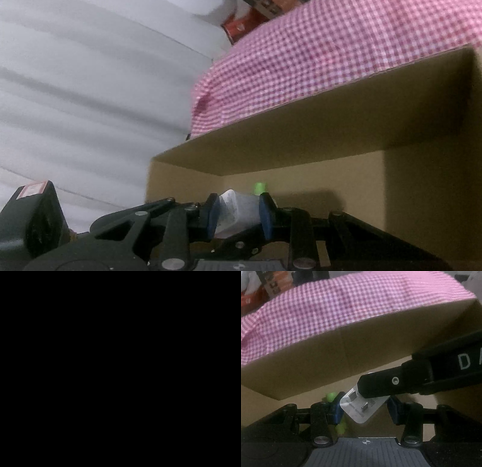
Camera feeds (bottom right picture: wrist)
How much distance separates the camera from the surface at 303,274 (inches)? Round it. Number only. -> 32
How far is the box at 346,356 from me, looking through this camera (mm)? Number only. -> 169
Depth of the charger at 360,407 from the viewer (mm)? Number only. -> 126
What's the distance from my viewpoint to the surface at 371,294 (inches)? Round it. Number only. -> 11
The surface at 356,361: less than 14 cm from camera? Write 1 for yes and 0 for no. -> 0
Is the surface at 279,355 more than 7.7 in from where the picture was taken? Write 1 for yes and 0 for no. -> 0
